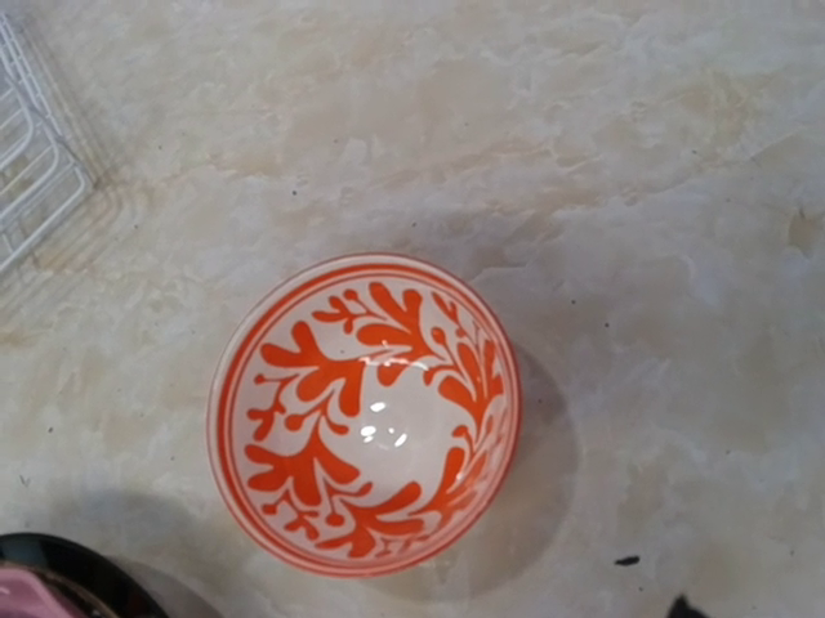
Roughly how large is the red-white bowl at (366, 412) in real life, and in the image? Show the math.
Real size ≈ 11.4 cm
Edges: (364, 255), (364, 576)
Apparent size = 576 - 255 = 321 px
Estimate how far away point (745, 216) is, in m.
0.268
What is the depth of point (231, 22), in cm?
40.4
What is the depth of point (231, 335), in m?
0.317
